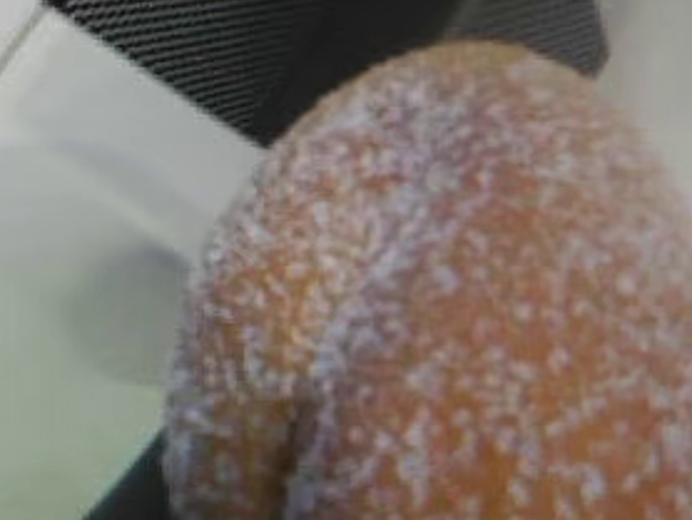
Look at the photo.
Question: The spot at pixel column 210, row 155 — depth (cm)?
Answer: 33.8 cm.

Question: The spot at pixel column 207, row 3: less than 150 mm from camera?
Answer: No.

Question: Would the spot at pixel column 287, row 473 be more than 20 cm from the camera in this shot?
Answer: No.

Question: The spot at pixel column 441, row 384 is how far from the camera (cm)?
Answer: 8.3 cm.

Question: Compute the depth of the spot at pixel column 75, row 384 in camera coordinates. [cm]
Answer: 30.4 cm.

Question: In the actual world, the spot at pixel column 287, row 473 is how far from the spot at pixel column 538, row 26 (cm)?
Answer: 17.5 cm.

